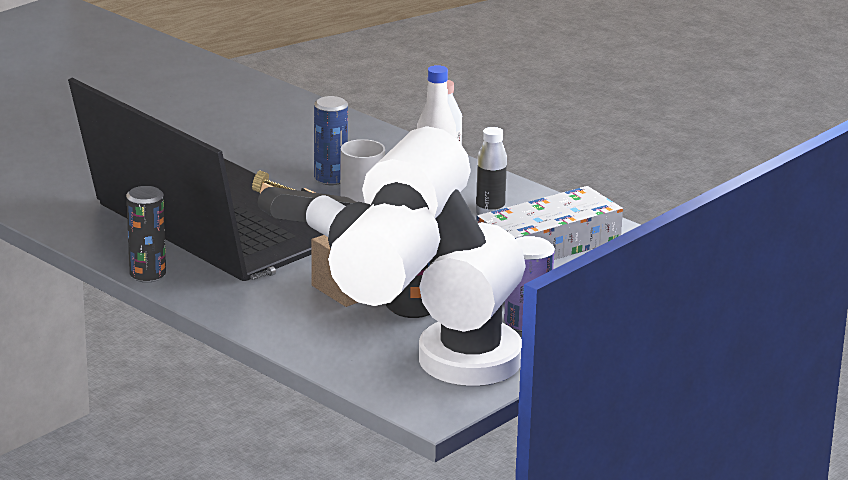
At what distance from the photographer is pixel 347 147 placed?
3608 mm

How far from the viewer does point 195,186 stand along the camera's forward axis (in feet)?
10.96

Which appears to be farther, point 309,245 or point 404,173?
point 309,245

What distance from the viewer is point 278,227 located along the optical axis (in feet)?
11.50

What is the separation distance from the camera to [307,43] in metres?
6.68

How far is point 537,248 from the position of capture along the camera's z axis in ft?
10.57

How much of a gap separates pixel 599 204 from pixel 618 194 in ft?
7.68

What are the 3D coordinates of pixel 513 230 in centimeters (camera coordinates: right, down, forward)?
(13.2, -1.4, 341.7)

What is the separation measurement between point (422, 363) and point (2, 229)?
30.13 inches

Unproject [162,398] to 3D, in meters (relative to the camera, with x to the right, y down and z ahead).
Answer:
(-0.551, 0.334, 4.895)

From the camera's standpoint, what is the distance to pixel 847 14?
6.98m

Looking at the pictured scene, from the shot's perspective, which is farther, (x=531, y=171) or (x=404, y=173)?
(x=531, y=171)

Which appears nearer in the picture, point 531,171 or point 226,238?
point 226,238

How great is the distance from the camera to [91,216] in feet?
11.66

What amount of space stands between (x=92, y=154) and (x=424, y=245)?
746mm

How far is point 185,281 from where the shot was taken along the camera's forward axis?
3.37m

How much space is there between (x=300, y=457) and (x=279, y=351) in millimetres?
1532

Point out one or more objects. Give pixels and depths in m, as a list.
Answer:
- can (329, 138): 3.631 m
